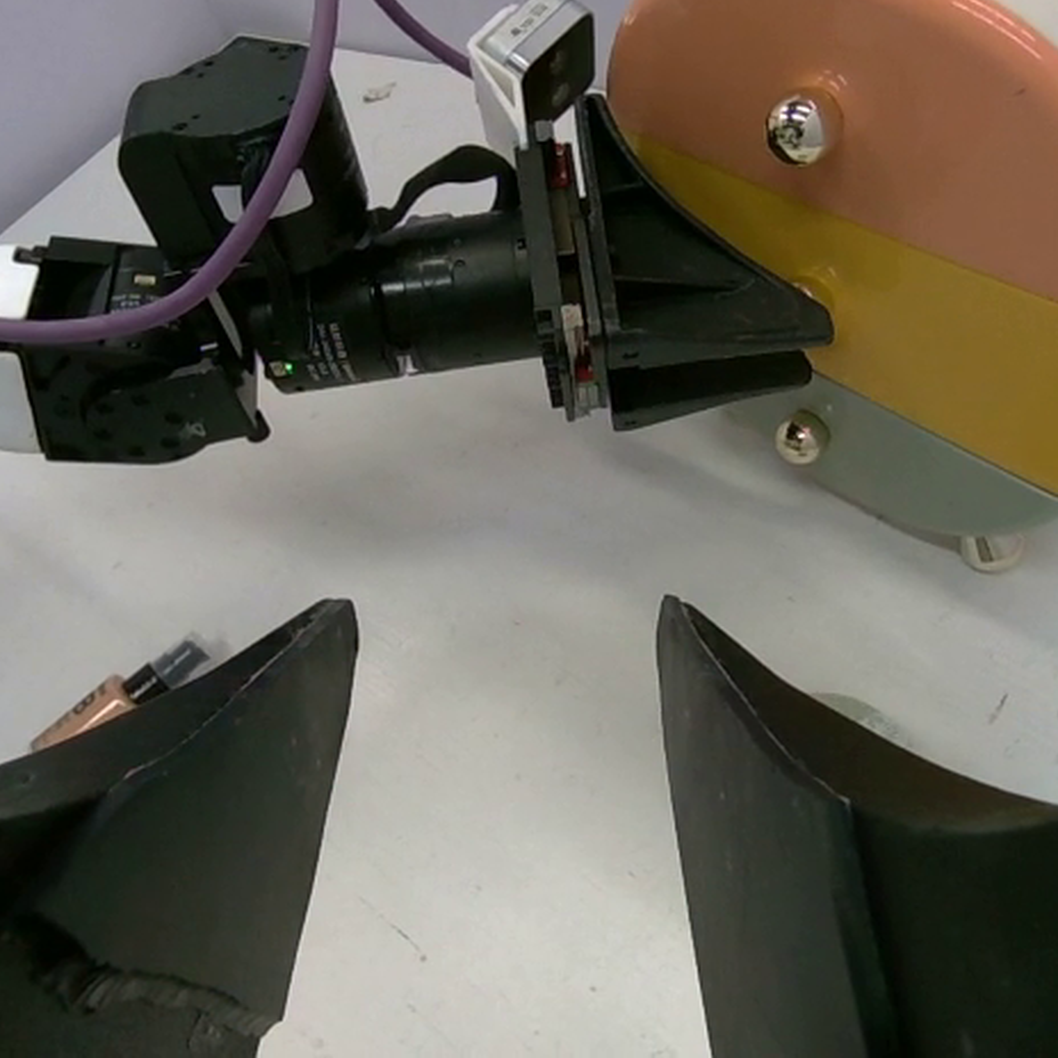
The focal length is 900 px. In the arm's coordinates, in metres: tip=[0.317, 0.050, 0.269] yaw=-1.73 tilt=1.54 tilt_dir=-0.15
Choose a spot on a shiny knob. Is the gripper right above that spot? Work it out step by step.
Shiny knob: pixel (803, 128)
Going straight down, the gripper lands at: (688, 948)
Gap right in the picture ≈ 0.079 m
Gap up in the picture ≈ 0.182 m
Picture right, in the arm's axes = (cos(yaw), sin(yaw)) = (cos(-1.73), sin(-1.73)) = (-0.159, -0.987)
Picture up, in the arm's axes = (-sin(yaw), cos(yaw)) = (0.987, -0.159)
Move = gap right * picture right + gap up * picture up = 0.079 * (-0.159, -0.987) + 0.182 * (0.987, -0.159) = (0.167, -0.107) m
Target = tip + move = (0.317, 0.050) + (0.167, -0.107) = (0.484, -0.057) m
Distance to move = sqrt(0.167^2 + (-0.107)^2) = 0.198 m
Lined up (within 0.02 m)? 0.198 >= 0.02, so no
